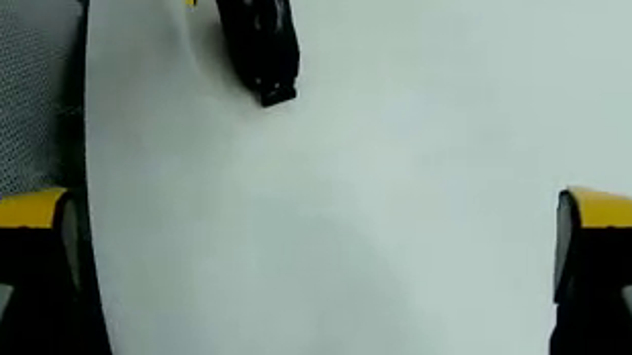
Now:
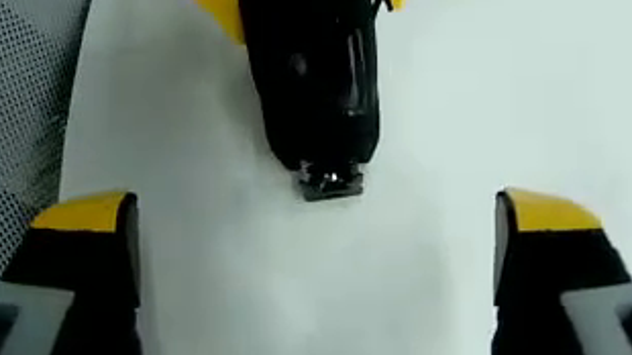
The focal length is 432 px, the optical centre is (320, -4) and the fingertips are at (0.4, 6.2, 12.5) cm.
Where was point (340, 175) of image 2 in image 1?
[281, 83]
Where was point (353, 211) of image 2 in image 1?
[296, 112]
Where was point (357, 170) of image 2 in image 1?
[294, 82]
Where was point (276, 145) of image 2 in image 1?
[240, 68]
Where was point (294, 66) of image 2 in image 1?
[244, 0]
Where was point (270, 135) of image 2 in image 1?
[234, 66]
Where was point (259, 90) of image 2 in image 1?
[224, 34]
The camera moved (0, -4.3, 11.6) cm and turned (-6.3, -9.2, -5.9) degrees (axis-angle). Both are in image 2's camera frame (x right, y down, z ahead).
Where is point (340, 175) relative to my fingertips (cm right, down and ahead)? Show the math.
Same point in image 1: (281, 83)
Lens distortion: small
With the camera's turn undone = (281, 83) rotated by (6.3, 9.2, 5.9) degrees = (344, 33)
Parallax in y = 33 − 175 = -142 px
Pixels from centre = 33 − (-4) = 37 px
Depth = (focal length × move down − pixels from centre × move ahead) ÷ parallax = (432 × (-4.3) − 37 × 11.6) ÷ (-142) = (-1857.6 − 429.2) ÷ (-142) = -2286.8 ÷ (-142) = 16.1 cm
Right of the camera ≈ 0.8 cm
Down from the camera ≈ 7.1 cm
From the fingertips = (right, down, depth) − fingertips = (0.8, 7.1, 16.1) − (0.4, 6.2, 12.5) = (0.4, 0.9, 3.6) cm
Between the fingers? no
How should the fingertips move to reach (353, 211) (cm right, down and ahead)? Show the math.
Same point in image 1: (296, 112)
Lens distortion: too large to triangulate
Depth ≈ 15.9 cm
Right of the camera ≈ 1.3 cm
Down from the camera ≈ 8.7 cm
From the fingertips = (right, down, depth) − fingertips = (1.3, 8.7, 15.9) − (0.4, 6.2, 12.5) = (0.9, 2.5, 3.4) cm
Between the fingers? no
